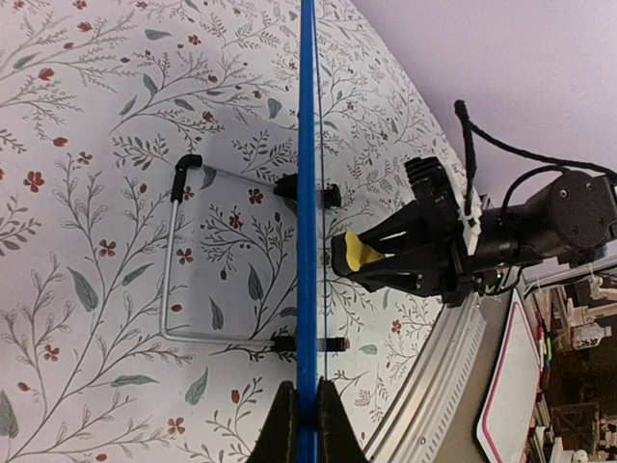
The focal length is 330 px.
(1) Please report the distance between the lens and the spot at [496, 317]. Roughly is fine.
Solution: 57 cm, roughly.
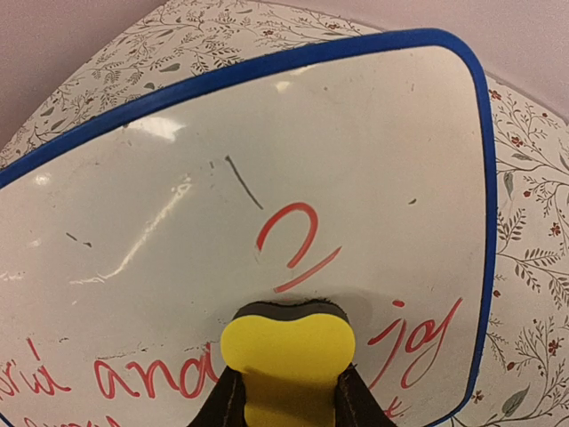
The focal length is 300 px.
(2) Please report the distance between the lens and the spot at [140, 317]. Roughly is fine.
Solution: 9 cm, roughly.
